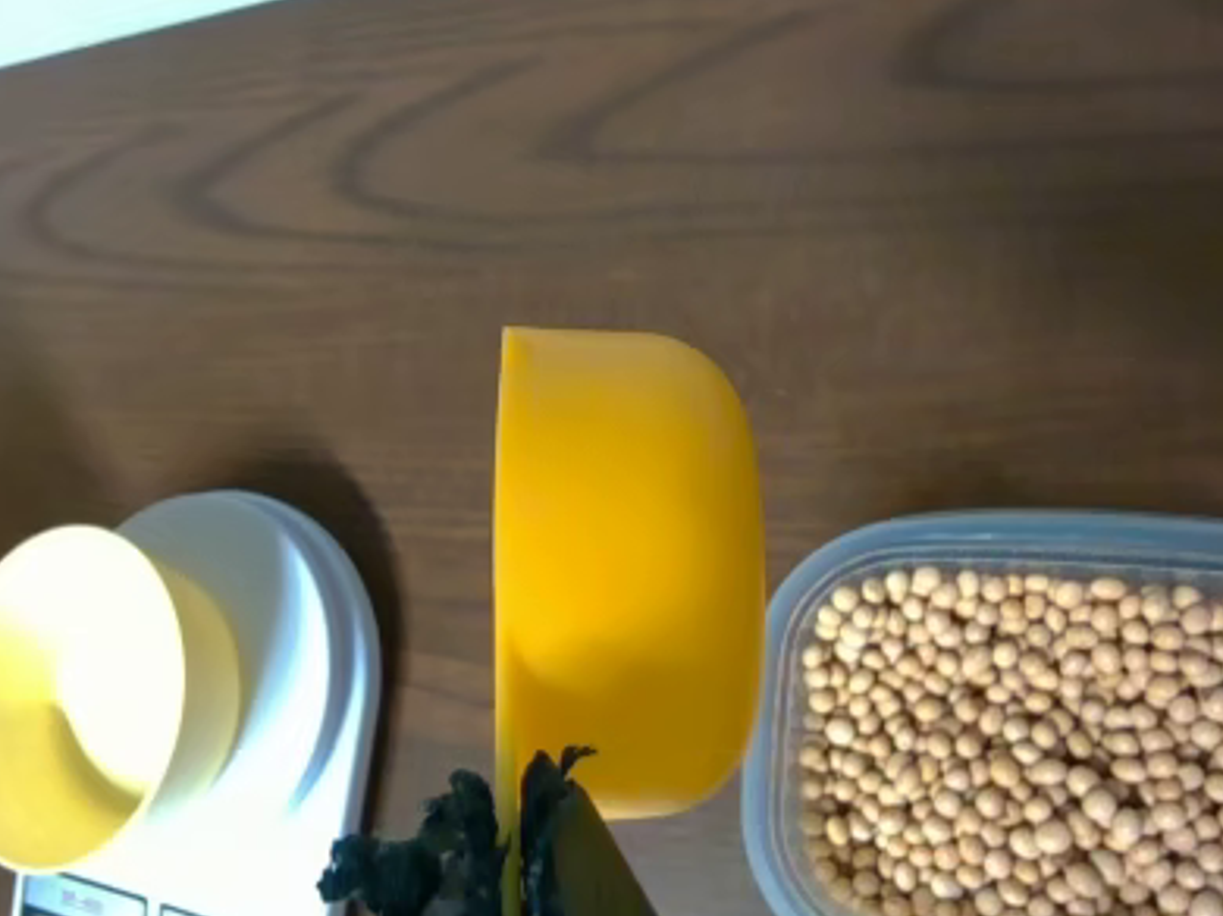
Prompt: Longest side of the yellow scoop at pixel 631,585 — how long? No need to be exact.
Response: ~0.06 m.

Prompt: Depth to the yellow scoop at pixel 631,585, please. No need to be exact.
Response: ~0.11 m.

